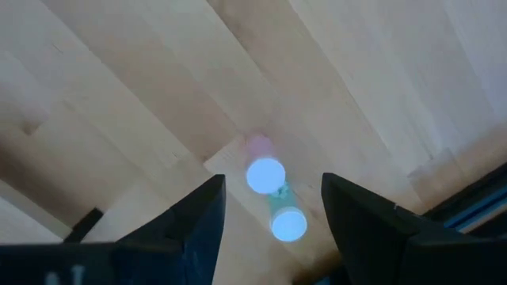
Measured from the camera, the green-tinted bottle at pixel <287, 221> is 0.185 m away.
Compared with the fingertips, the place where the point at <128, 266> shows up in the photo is lower.
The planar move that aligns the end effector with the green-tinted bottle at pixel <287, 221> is 0.015 m right and 0.064 m down.
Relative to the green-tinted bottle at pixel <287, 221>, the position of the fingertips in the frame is higher.
